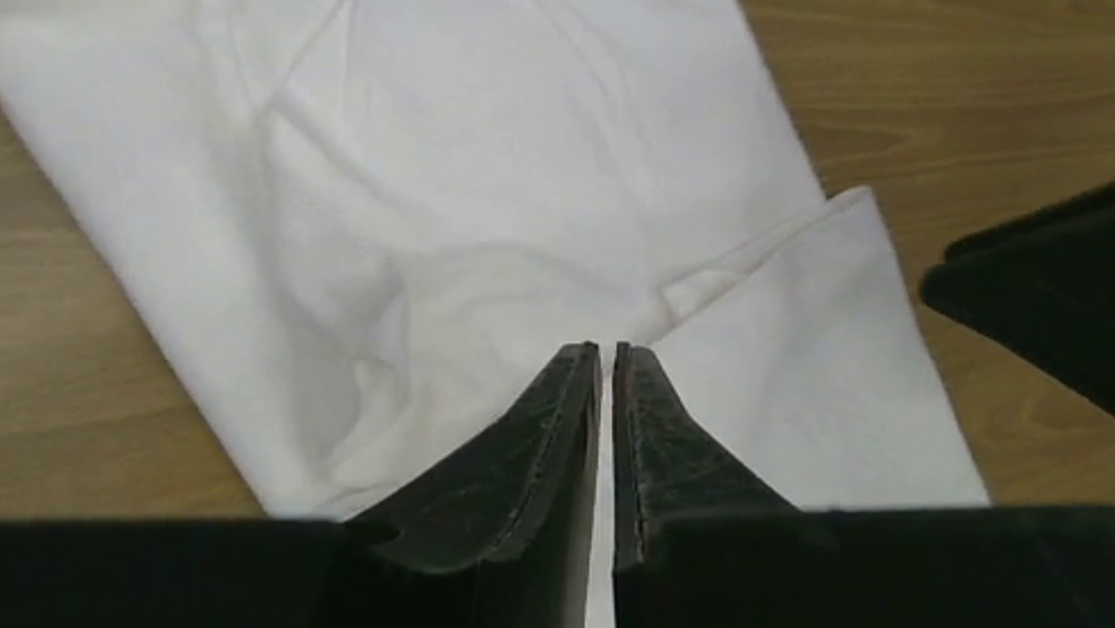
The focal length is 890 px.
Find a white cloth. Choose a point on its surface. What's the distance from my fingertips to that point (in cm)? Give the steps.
Where the fingertips would meet: at (606, 360), depth ≈ 14.9 cm
White cloth: at (403, 108), depth ≈ 29.6 cm
Ahead = object depth - fingertip depth = 29.6 - 14.9 = 14.7 cm
Right of the fingertips ≈ -7.3 cm
Down from the fingertips ≈ -6.8 cm
Total distance = √(ahead² + right² + down²) = √(14.7² + (-7.3)² + (-6.8)²) = 17.8 cm
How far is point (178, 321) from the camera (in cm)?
26.5
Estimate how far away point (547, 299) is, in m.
0.311
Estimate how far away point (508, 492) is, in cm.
8.4
